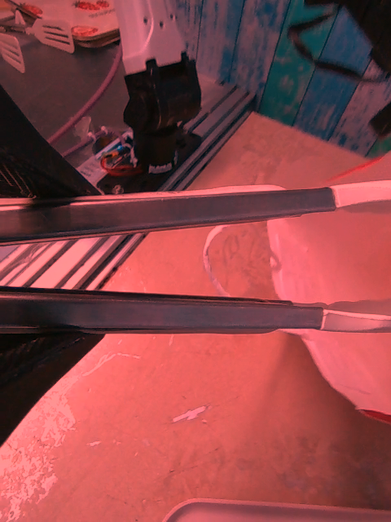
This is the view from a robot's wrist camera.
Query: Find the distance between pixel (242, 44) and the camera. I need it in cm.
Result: 60.8
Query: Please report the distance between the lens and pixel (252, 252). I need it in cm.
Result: 41.9
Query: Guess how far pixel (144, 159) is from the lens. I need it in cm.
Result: 44.5
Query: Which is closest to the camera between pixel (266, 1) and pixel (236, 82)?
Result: pixel (266, 1)
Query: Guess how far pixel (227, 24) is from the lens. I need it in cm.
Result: 59.7
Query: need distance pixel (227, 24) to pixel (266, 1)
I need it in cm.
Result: 8.3
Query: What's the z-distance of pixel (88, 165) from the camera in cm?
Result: 47.2
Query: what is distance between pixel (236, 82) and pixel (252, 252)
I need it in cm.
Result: 44.2
